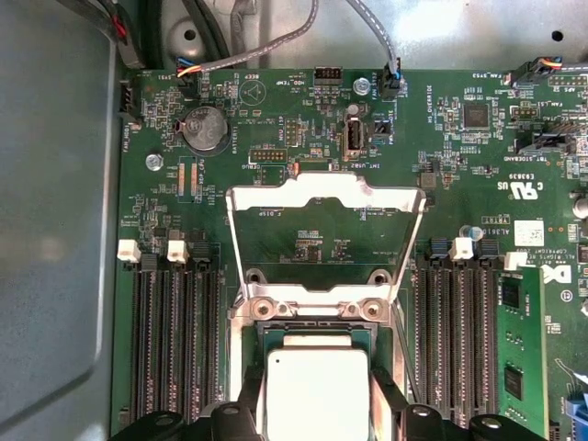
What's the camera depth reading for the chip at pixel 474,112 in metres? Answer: 0.164
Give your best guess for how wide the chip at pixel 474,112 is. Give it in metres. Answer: 0.011
